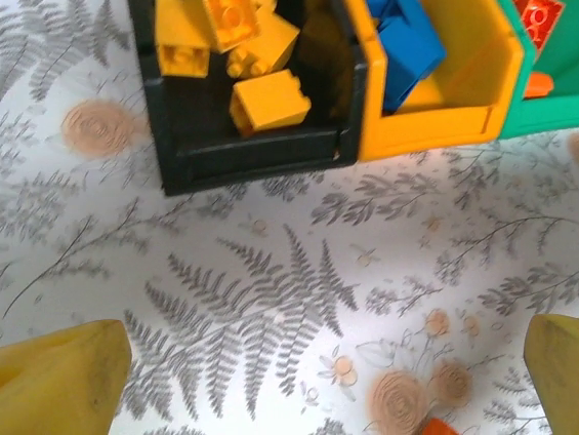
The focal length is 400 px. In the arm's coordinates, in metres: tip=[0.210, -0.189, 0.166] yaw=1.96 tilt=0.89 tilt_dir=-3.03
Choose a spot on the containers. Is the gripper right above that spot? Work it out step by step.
Containers: at (428, 132)
Spot straight below the gripper: (239, 348)
Offset right in the picture ≈ 0.113 m
Offset up in the picture ≈ 0.135 m
Picture right, in the arm's axes = (cos(yaw), sin(yaw)) = (cos(1.96), sin(1.96)) = (-0.379, 0.925)
Picture up, in the arm's axes = (-sin(yaw), cos(yaw)) = (-0.925, -0.379)
Move = offset right × picture right + offset up × picture up = 0.113 × (-0.379, 0.925) + 0.135 × (-0.925, -0.379) = (-0.168, 0.053) m
Goal = tip + move = (0.210, -0.189) + (-0.168, 0.053) = (0.042, -0.136) m
Length of the move = √((-0.168)² + 0.053²) = 0.176 m
Lined up (within 0.02 m)? 0.176 ≥ 0.02, so no
